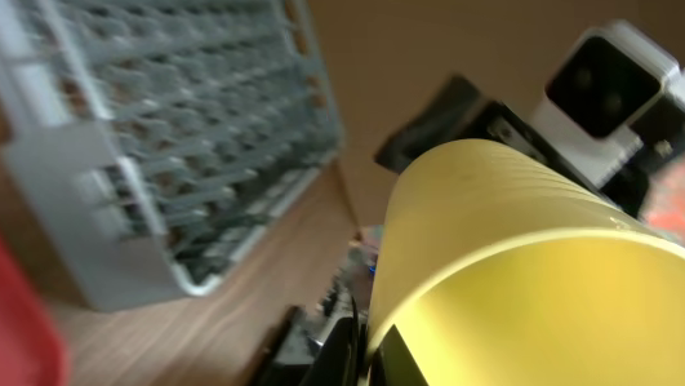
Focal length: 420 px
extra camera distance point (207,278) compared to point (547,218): 31.4 cm
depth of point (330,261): 84.9 cm
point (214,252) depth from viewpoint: 43.4 cm
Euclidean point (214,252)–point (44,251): 13.9 cm
